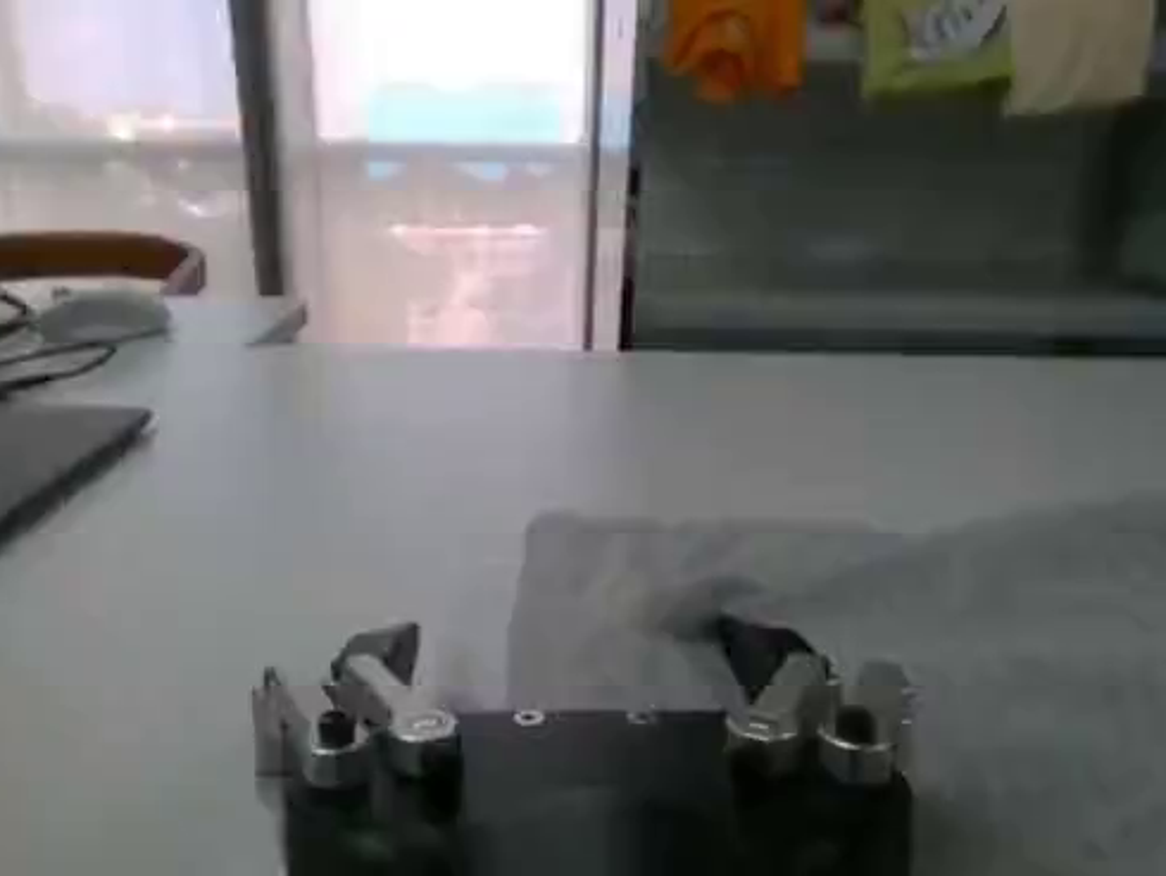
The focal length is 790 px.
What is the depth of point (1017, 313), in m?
1.140
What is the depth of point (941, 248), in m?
1.480
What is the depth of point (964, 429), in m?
0.462
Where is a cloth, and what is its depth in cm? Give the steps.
Location: (1079, 41)
Endpoints: (1012, 57), (1150, 57)
Span in pixels = 1150 − 1012 = 138 px
Physical span ≈ 18.8 cm
Depth = focal length × physical span ÷ span in pixels = 790 × 18.8 ÷ 138 = 107.6 cm
